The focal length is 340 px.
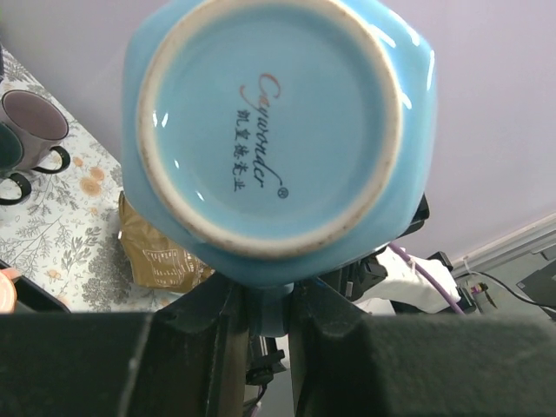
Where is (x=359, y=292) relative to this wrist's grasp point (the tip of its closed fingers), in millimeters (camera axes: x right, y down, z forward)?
(91, 64, 196)

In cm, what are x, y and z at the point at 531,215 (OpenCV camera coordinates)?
(54.3, 0.7, 70.2)

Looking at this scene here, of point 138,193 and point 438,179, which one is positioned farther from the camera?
point 438,179

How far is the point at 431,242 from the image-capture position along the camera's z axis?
75.9 centimetres

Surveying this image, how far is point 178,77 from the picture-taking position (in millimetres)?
78

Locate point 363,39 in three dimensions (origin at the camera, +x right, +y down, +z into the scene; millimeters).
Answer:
(20, -38, 74)

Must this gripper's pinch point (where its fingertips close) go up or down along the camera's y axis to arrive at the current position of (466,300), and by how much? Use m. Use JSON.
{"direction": "down", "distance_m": 0.104}

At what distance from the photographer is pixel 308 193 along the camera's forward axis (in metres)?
0.081

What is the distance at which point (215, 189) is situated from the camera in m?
0.083

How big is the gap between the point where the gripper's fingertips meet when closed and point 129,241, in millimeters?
461

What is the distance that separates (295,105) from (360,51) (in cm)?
1.8

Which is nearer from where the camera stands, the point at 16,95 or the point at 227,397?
the point at 227,397

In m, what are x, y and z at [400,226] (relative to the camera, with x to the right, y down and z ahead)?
(0.032, 0.004, 0.083)

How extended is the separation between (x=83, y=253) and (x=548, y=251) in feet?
2.922

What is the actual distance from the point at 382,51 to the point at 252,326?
86mm

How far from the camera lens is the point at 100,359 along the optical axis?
0.031m

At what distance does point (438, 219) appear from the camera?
730 mm

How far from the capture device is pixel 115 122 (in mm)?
706

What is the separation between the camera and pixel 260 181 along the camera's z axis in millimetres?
82

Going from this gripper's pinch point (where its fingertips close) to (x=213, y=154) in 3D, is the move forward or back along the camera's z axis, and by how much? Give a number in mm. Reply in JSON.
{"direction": "back", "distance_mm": 68}

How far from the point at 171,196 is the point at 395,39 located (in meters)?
0.063

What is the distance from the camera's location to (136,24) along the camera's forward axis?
0.617 meters

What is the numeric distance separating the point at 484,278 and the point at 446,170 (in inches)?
10.28

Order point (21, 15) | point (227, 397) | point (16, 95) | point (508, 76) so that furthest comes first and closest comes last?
1. point (21, 15)
2. point (508, 76)
3. point (16, 95)
4. point (227, 397)

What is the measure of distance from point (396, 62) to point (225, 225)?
54mm

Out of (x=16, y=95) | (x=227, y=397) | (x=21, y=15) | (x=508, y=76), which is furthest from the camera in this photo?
(x=21, y=15)

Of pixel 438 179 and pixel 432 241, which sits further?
pixel 432 241
